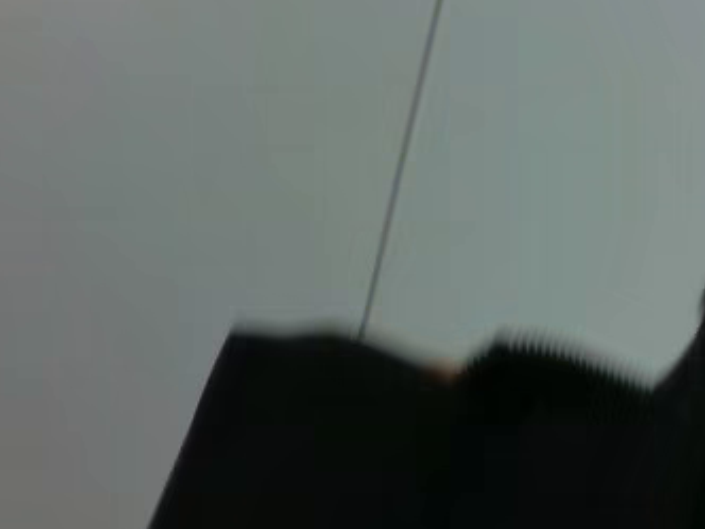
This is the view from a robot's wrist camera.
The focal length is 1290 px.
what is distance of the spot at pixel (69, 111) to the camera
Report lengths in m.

0.436 meters

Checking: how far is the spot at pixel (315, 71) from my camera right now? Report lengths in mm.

519 millimeters

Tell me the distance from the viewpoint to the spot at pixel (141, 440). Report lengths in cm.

49.0 centimeters

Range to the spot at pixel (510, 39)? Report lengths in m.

0.610 meters

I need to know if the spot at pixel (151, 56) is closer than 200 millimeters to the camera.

no

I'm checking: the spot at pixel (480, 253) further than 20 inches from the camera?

yes

